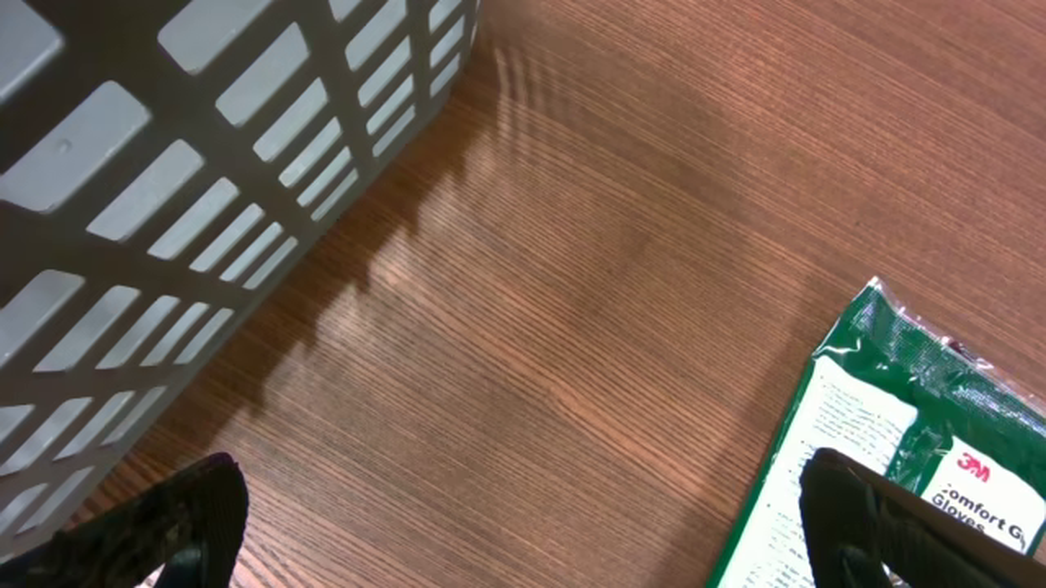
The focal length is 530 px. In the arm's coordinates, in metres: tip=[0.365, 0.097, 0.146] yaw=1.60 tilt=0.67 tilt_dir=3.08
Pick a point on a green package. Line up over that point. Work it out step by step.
Green package: at (902, 402)
Going straight down, the gripper lands at: (499, 436)
Error right in the image ≈ 0.197 m
Error up in the image ≈ 0.017 m
Image right, in the arm's axes = (cos(yaw), sin(yaw)) = (cos(1.60), sin(1.60)) = (-0.029, 1.000)
Image up, in the arm's axes = (-sin(yaw), cos(yaw)) = (-1.000, -0.029)
Move = error right × image right + error up × image up = 0.197 × (-0.029, 1.000) + 0.017 × (-1.000, -0.029) = (-0.023, 0.197) m
Target = tip + move = (0.365, 0.097) + (-0.023, 0.197) = (0.342, 0.294) m
Length of the move = √((-0.023)² + 0.197²) = 0.198 m
Lined up already (within 0.02 m)? 0.198 ≥ 0.02, so no
